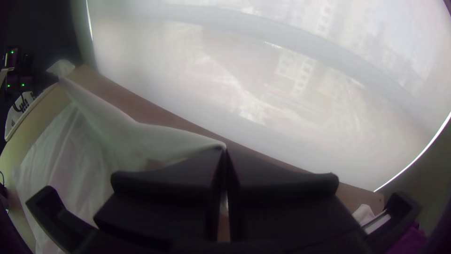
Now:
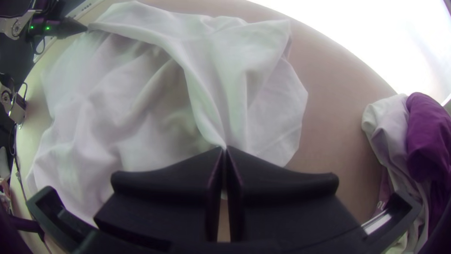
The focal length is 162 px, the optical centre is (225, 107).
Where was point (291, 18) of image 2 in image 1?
[228, 142]
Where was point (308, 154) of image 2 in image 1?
out of view
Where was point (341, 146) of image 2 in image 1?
out of view
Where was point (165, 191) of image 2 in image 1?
on the gripper
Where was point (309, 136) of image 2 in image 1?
out of view
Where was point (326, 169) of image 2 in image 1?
out of view
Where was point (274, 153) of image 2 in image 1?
out of view
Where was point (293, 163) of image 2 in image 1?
out of view
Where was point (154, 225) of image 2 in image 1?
on the gripper
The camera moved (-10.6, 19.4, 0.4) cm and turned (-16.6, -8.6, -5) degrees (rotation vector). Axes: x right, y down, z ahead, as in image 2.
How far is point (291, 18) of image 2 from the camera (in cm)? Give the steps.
Match in image 1: (228, 142)
Lens distortion: too large to triangulate
Depth by eye ≈ 32.4 cm
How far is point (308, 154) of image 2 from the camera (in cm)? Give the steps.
Match in image 1: out of view, so can't triangulate
Depth by eye ≈ 17.4 cm
